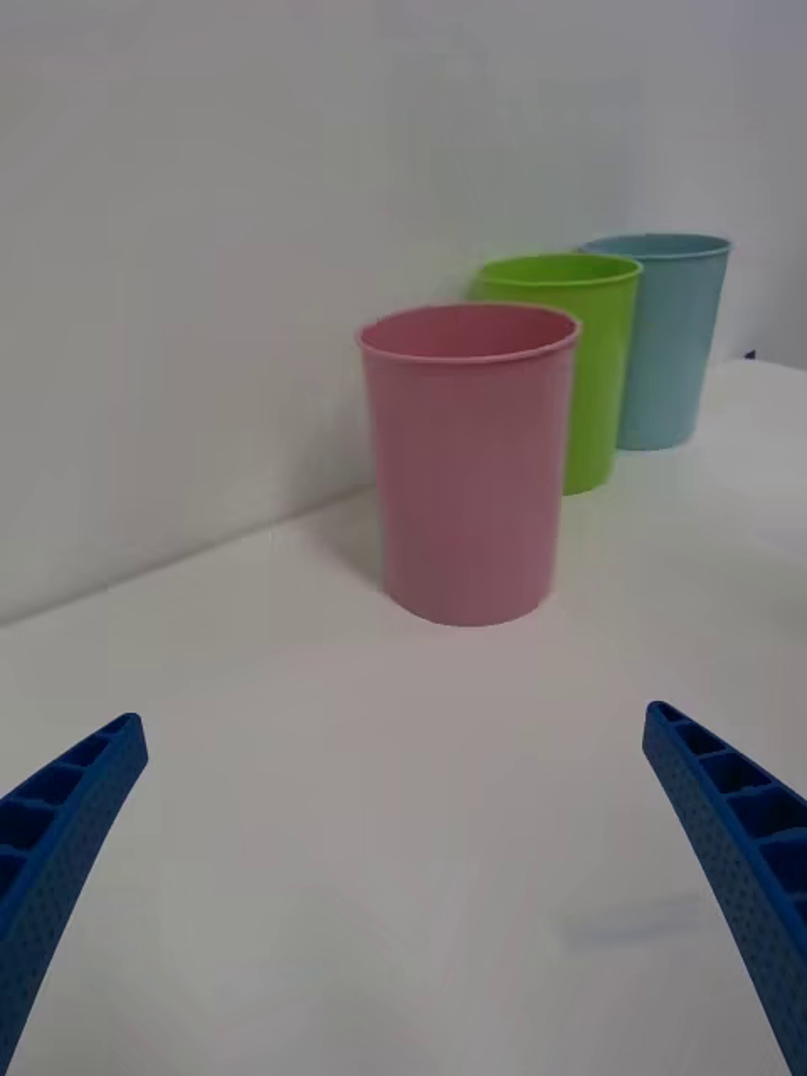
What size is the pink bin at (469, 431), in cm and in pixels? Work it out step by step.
Real span ≈ 26.8 cm
Opposite edges: (469, 305), (469, 624)
Apparent span = 624 - 305 = 319 px
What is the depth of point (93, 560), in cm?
61.5
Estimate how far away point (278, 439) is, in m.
0.669
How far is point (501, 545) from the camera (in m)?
0.506
